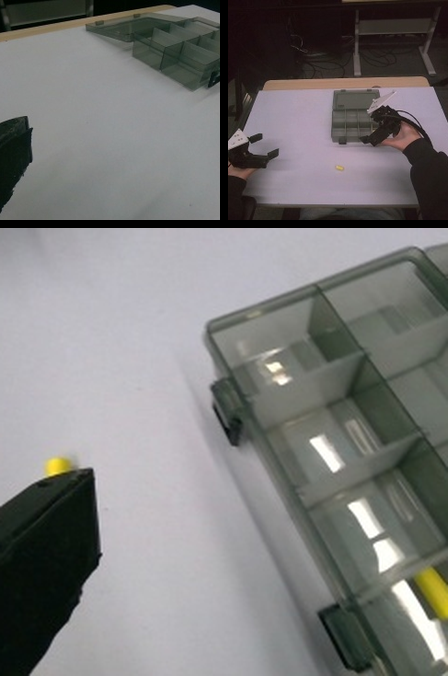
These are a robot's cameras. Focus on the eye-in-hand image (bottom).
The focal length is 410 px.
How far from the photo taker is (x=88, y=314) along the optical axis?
27.0cm

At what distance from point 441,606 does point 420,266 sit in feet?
0.587

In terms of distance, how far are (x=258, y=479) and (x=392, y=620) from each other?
9.3 centimetres

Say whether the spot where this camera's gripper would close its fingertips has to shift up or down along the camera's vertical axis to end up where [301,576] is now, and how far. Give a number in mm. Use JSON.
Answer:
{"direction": "down", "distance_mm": 53}

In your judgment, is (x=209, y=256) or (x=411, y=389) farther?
(x=209, y=256)

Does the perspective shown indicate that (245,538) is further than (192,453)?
No

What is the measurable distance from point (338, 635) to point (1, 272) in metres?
0.314

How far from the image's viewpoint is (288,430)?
0.223 m

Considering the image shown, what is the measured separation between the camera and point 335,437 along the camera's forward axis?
8.60 inches

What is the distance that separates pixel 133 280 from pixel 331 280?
13.8 centimetres

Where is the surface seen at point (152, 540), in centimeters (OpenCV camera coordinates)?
(-3.6, 4.4, 20.6)

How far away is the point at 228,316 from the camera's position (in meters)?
0.205

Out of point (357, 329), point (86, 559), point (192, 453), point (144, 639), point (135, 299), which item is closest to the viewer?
point (86, 559)

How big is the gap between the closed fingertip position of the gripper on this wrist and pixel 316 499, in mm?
88

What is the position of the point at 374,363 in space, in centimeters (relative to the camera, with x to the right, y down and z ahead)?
(7.8, -4.6, 20.6)

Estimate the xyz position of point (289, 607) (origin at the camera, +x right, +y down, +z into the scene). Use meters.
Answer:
(0.031, 0.073, 0.188)

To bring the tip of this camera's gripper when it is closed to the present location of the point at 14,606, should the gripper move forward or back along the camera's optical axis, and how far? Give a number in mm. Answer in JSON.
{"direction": "back", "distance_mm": 48}

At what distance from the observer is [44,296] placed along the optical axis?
0.280m

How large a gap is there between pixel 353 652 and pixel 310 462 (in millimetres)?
94

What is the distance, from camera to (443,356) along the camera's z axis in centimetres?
23.2

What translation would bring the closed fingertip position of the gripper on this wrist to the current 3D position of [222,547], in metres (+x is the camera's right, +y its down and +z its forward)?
(-0.016, 0.041, 0.090)

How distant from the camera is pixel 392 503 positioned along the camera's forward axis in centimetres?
20.2

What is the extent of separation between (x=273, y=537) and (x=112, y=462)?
96 millimetres

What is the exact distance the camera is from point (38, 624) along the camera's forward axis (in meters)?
0.069

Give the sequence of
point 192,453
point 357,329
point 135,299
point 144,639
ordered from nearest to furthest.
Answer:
1. point 144,639
2. point 192,453
3. point 357,329
4. point 135,299

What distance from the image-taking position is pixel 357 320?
0.814ft

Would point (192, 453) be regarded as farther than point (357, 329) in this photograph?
No
